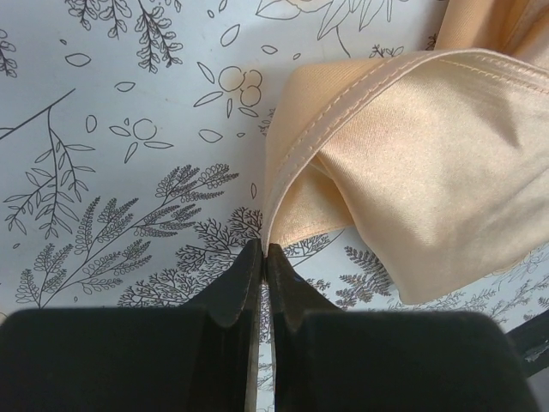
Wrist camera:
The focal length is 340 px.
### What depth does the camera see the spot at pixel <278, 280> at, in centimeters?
9.8cm

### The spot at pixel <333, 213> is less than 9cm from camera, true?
nope

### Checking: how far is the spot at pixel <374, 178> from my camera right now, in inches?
5.6in

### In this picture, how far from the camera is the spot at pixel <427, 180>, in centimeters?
14.9cm

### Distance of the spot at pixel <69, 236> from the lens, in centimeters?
13.5cm

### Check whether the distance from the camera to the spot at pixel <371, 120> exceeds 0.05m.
yep

